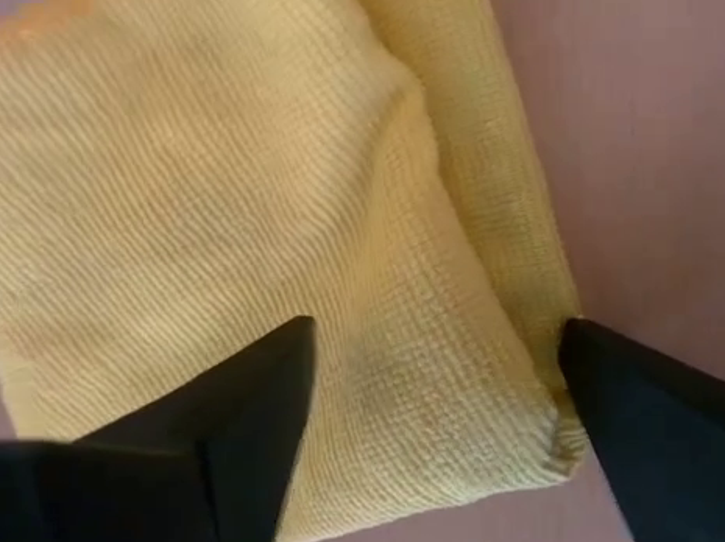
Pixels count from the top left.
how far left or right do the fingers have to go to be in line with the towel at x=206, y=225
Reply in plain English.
It's 0.057 m left.
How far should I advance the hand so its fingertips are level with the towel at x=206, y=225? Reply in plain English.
Around 0.028 m forward.
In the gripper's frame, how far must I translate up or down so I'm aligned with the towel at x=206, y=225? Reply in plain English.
It's 0.022 m up in the gripper's frame.
